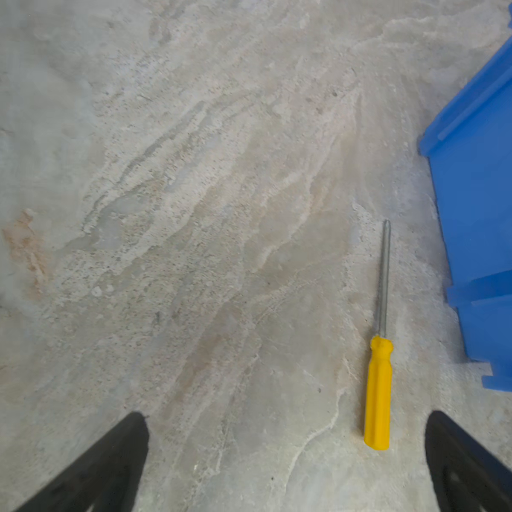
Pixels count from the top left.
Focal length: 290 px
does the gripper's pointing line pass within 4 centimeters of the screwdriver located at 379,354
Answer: no
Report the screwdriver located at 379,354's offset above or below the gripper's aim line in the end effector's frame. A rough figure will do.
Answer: 6 centimeters down
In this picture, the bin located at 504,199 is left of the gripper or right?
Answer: right
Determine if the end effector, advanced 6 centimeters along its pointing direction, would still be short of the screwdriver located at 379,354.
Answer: yes
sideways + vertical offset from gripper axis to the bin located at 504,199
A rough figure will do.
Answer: 15 centimeters right and 3 centimeters up
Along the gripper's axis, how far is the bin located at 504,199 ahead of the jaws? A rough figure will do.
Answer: 13 centimeters
